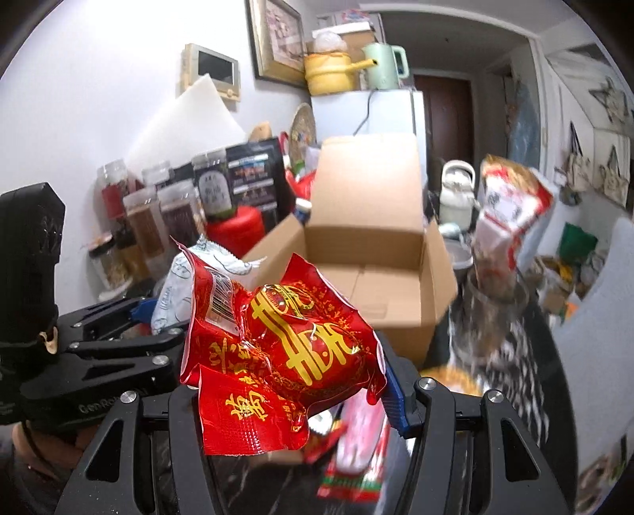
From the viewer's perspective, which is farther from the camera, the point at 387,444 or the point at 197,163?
the point at 197,163

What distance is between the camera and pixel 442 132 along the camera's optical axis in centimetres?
287.5

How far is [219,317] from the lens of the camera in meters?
0.102

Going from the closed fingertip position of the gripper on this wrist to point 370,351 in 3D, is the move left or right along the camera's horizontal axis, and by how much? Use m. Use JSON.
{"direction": "right", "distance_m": 0.024}

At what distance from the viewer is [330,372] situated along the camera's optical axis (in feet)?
0.294

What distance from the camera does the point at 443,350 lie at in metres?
0.291

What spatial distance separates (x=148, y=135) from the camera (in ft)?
1.181

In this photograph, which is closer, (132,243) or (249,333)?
(249,333)

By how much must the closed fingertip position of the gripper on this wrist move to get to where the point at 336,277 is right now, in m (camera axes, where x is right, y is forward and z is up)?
(0.045, 0.333, 0.023)

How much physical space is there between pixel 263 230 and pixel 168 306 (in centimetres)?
30.3

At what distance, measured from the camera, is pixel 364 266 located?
0.480 m

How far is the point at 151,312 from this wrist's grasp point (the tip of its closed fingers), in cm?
12.5

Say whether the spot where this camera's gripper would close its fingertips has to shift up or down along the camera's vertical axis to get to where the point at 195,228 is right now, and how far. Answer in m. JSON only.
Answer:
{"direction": "up", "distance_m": 0.098}

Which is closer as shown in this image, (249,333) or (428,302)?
(249,333)

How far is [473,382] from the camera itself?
0.695 feet

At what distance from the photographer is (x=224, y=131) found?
0.549 metres

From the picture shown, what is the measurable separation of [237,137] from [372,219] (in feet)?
1.507

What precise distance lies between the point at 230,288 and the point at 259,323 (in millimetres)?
26

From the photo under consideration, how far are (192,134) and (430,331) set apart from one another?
605 millimetres

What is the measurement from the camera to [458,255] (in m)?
0.429

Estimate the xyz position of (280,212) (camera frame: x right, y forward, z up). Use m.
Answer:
(-0.065, 0.494, 0.121)

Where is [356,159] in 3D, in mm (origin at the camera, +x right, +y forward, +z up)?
(97, 490, 242)

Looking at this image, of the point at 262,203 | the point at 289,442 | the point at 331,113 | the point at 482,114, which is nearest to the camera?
the point at 289,442

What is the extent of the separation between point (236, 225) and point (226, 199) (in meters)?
0.044

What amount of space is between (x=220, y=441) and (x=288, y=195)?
18.71 inches

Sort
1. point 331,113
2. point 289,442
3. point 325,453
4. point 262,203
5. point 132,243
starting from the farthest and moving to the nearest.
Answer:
point 331,113, point 262,203, point 132,243, point 325,453, point 289,442

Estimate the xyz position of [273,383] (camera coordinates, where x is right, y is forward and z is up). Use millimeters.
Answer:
(-16, 91, -46)
